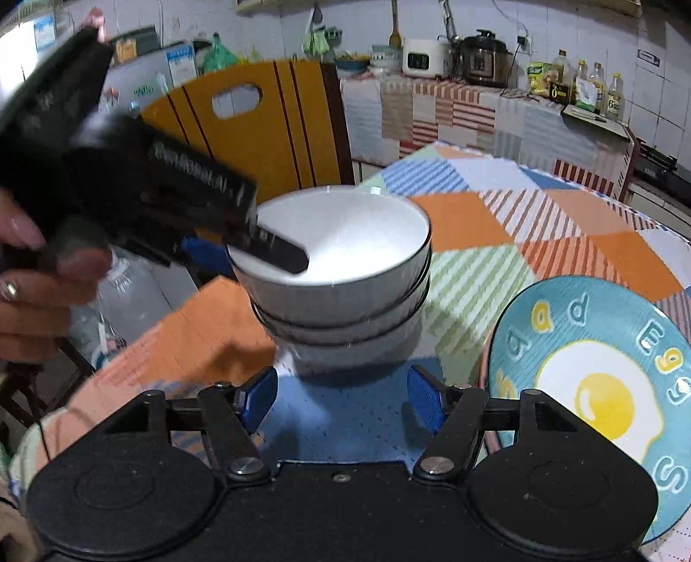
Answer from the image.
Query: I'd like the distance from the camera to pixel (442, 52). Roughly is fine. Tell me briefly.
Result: Looking through the camera, pixel (442, 52) is about 1.08 metres away.
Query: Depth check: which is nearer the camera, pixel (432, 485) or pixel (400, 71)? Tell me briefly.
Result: Between pixel (432, 485) and pixel (400, 71), the one that comes first in depth is pixel (432, 485).
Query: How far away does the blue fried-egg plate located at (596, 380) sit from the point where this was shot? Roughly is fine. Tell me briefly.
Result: The camera is separated from the blue fried-egg plate located at (596, 380) by 0.16 metres.
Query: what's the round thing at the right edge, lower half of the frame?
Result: It's a teal-blue plate with a fried egg design on it.
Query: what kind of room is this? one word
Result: Kitchen
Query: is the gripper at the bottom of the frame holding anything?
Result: No, its blue-padded fingers are open with nothing gripped between them.
